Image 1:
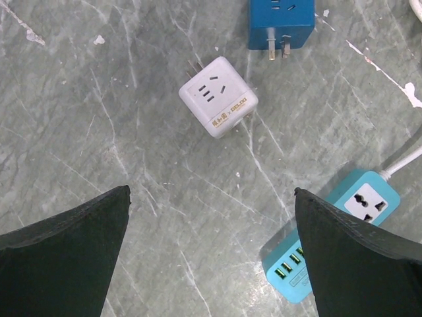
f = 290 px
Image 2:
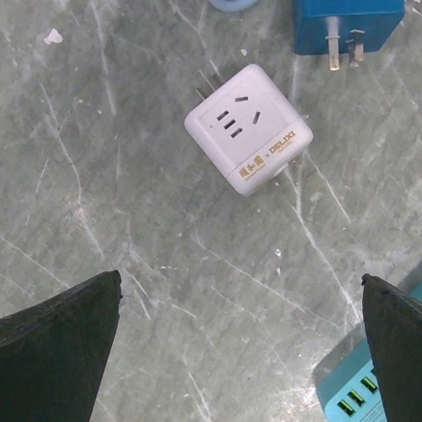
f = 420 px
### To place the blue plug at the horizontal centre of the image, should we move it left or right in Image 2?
left

